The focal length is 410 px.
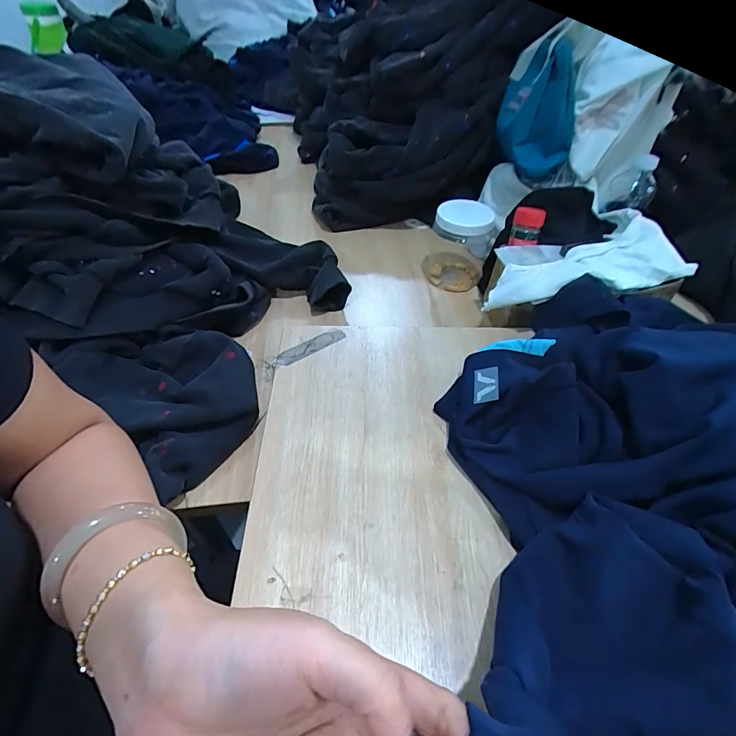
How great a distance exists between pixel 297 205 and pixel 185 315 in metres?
0.48

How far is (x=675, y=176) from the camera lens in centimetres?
73.3

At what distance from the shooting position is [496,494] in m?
0.40

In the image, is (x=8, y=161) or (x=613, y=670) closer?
(x=613, y=670)

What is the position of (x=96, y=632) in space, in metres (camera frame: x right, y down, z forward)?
(-0.122, 0.119, 0.182)

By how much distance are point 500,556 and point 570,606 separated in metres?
0.07

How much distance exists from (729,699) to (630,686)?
54 millimetres

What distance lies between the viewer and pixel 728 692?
0.849 ft

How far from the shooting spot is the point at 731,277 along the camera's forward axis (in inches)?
23.69

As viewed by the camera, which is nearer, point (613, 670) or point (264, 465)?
point (613, 670)

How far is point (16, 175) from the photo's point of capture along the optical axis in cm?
44.6

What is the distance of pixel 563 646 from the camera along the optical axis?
299 mm

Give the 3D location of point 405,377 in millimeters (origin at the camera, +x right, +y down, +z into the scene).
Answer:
(46, 11, 504)

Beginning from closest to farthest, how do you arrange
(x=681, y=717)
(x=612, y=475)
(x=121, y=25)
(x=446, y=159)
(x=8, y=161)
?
(x=681, y=717), (x=612, y=475), (x=8, y=161), (x=446, y=159), (x=121, y=25)

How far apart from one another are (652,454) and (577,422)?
0.226ft

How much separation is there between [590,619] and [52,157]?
684 millimetres

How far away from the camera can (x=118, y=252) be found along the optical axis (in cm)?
50.2

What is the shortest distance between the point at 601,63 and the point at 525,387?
0.52 m

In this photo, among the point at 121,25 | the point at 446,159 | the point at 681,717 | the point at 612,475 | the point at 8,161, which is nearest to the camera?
the point at 681,717

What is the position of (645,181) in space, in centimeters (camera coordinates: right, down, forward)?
(41.8, -28.2, 61.1)

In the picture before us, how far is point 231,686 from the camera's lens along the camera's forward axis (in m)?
0.14

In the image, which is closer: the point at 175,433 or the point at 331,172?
the point at 175,433

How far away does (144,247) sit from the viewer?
20.98 inches
